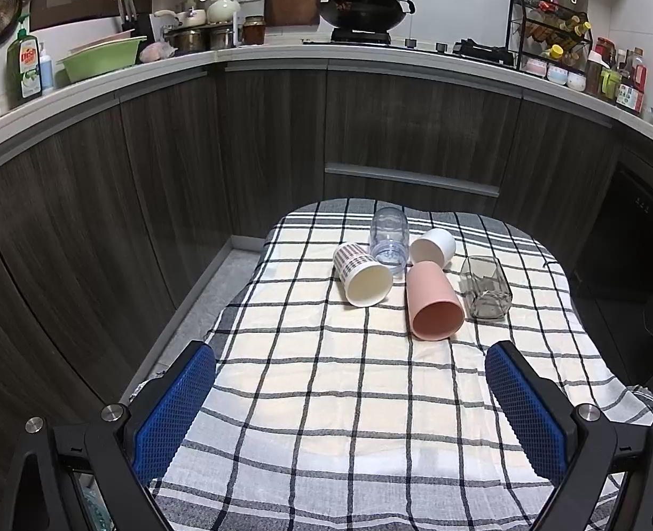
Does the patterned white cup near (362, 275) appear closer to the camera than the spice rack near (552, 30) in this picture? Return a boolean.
true
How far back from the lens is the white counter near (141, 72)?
roughly 0.586 m
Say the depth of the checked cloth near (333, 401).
roughly 0.364 m
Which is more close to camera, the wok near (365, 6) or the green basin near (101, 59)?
the green basin
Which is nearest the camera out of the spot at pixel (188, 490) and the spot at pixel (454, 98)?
the spot at pixel (188, 490)
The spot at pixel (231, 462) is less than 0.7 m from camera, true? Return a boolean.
true
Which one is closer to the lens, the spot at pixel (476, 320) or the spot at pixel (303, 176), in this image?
the spot at pixel (476, 320)
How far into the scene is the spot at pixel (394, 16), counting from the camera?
roughly 0.895 m
